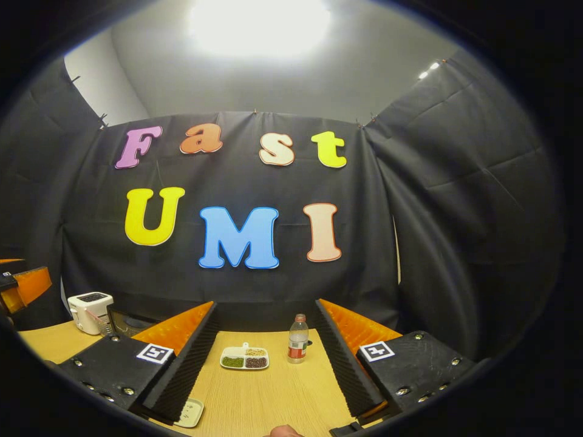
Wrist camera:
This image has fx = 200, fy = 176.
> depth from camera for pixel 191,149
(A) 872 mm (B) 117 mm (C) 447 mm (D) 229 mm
A
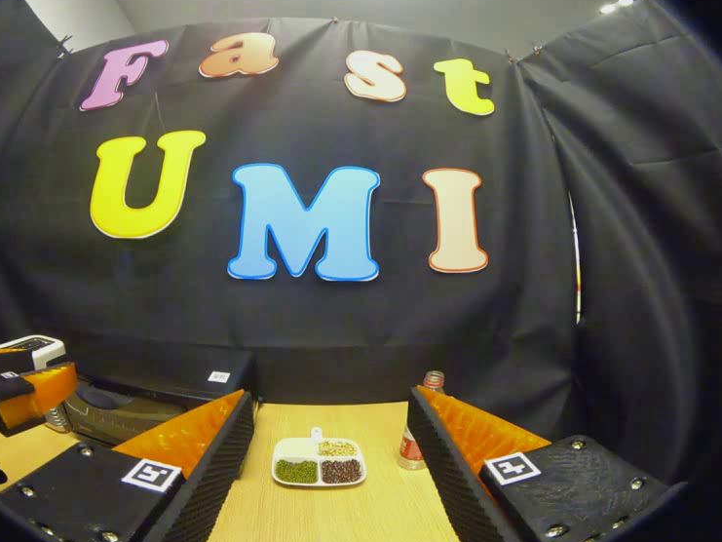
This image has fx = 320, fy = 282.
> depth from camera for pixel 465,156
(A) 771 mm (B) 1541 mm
A
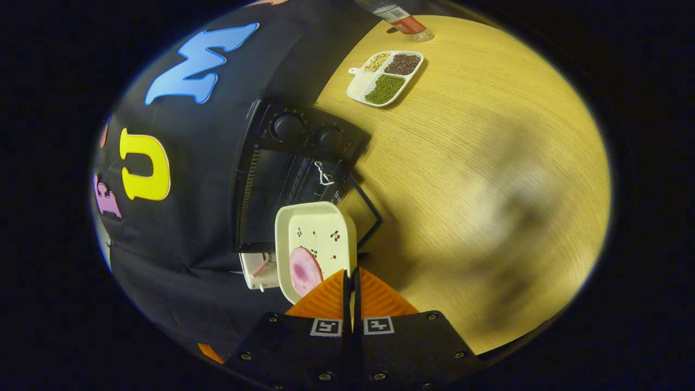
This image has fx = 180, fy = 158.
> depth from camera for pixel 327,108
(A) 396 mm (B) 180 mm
A
